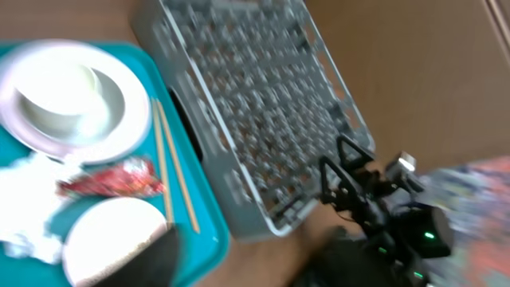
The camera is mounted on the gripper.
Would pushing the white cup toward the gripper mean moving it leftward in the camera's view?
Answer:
no
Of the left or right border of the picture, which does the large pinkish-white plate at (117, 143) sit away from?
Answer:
right
